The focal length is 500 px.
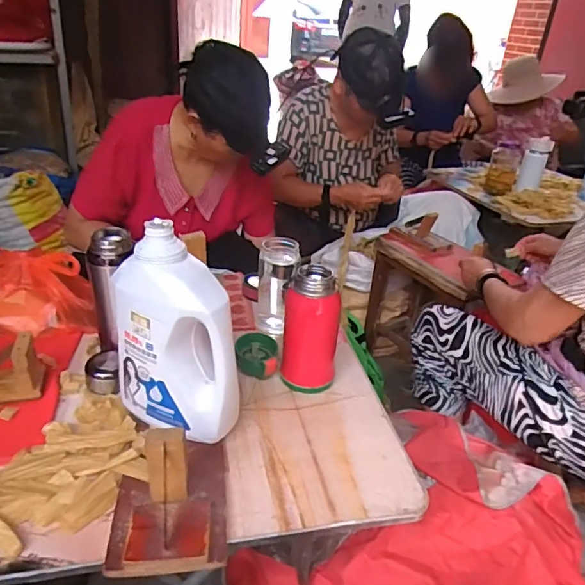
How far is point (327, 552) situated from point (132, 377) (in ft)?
1.913

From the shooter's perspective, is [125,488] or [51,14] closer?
[125,488]

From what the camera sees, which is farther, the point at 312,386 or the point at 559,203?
the point at 559,203

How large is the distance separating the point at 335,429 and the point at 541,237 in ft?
2.982

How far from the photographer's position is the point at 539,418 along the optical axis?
911mm

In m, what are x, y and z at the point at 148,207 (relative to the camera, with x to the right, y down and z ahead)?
(-0.351, -0.208, 1.206)

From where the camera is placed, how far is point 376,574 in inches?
34.35

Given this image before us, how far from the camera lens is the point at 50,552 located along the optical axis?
0.511m

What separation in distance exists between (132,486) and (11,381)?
26.5cm

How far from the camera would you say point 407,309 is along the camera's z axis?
165.0 cm

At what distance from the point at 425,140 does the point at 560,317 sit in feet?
5.428

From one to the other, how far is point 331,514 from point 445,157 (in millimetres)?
2318

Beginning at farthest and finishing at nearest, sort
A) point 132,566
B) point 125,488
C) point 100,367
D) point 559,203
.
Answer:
point 559,203 > point 100,367 > point 125,488 > point 132,566

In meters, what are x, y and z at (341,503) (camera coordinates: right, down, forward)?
(0.057, 0.246, 0.579)

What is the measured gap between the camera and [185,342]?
0.581 metres

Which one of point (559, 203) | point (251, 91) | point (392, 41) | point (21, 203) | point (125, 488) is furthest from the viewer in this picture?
point (21, 203)

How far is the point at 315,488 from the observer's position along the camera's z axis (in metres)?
0.594

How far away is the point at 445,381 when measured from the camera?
110.2 centimetres

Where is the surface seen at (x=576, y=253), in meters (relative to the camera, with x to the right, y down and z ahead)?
(0.452, -0.062, 0.789)

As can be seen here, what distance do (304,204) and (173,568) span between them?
51.40 inches

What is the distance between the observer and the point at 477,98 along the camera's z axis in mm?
2401

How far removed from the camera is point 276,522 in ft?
1.813
